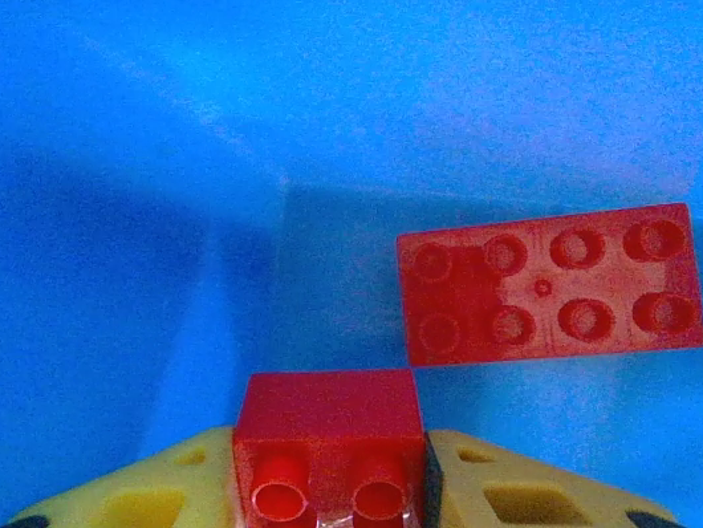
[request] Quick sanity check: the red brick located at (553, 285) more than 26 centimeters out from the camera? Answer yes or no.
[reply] No
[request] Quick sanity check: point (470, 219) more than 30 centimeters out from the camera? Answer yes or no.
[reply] No
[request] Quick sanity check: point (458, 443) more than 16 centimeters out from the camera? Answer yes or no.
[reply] No
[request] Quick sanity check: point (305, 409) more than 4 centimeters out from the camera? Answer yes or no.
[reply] Yes
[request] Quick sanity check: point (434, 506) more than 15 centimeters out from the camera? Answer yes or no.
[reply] No
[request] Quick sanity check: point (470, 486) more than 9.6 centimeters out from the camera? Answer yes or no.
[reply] No
